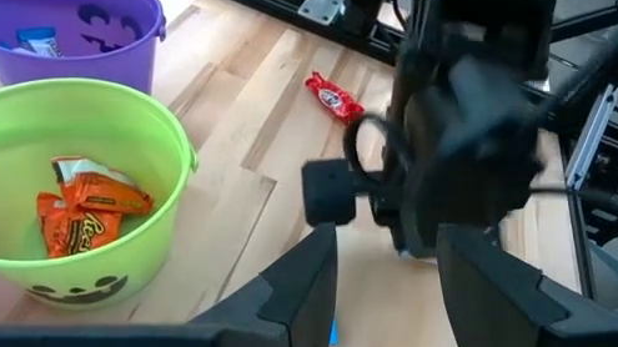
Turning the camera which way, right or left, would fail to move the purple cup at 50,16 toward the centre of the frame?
Right.
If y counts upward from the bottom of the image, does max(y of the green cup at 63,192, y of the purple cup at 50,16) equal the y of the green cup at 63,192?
No.
